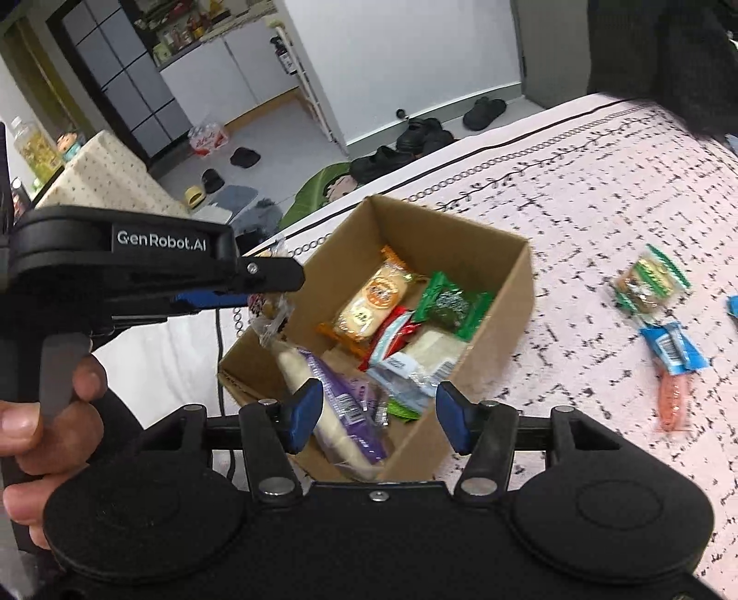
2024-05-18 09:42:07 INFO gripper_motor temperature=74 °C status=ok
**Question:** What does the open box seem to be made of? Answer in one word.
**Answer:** Cardboard

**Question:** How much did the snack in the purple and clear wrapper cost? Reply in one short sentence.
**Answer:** The photo doesn't show what that snack cost.

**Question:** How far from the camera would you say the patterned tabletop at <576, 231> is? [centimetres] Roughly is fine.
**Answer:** 31 cm.

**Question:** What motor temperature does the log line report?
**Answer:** 74 °C

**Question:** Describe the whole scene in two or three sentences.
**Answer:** A hand-held gripper is positioned over an open box of packaged snacks resting on a pale pink cloth with dark markings. A few more small packages lie on the cloth to the right. In the background there are shoes on the floor, white cabinets and a dark paneled door.

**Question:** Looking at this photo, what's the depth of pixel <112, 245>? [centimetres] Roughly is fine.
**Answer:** 7 cm.

